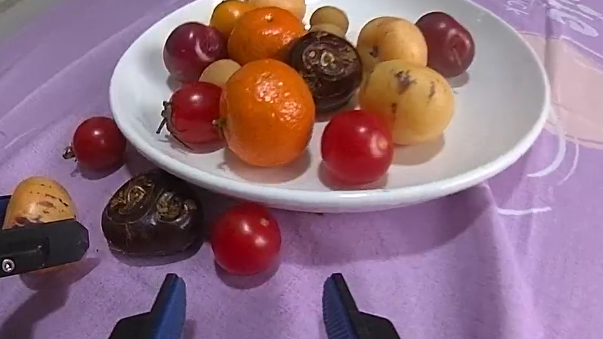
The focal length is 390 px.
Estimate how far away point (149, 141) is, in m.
0.17
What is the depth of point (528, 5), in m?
0.32
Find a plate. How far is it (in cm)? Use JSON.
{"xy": [503, 98], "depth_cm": 18.0}
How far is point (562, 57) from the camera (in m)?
0.24
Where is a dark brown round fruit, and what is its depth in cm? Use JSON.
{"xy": [323, 58], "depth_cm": 18.9}
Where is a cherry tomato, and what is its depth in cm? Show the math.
Pixel: (245, 239)
Edges: (236, 205), (256, 274)
Size in pixels = sqrt((256 - 236)^2 + (274 - 205)^2) = 72 px
Real size ≈ 2.7 cm
Distance = focal length * real size / size in pixels = 390 * 2.7 / 72 = 14.6 cm
